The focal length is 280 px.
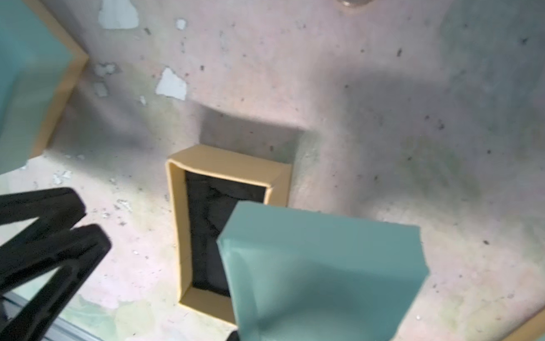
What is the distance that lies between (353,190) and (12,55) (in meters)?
0.146

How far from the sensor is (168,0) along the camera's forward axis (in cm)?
12.2

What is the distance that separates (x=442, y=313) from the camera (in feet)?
0.425

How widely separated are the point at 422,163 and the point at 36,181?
0.757ft

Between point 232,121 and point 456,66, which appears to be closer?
point 456,66

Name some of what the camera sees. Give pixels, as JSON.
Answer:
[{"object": "mint-green lid", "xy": [322, 280]}]

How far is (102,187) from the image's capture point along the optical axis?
0.178 metres

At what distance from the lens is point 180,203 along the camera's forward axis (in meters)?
0.132

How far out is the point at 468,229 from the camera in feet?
0.365

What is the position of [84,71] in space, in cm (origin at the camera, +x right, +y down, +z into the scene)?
(-9.3, -4.6, 15.1)

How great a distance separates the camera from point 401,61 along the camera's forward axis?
0.099 meters

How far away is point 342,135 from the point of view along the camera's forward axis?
11.6 cm

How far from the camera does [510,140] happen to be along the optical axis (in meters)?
0.095

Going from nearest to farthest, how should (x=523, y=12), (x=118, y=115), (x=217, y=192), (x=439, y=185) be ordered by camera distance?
(x=523, y=12)
(x=439, y=185)
(x=217, y=192)
(x=118, y=115)

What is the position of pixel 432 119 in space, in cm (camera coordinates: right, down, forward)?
(6.0, -1.8, 10.2)

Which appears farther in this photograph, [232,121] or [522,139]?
[232,121]

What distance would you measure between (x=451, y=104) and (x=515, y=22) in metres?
0.028
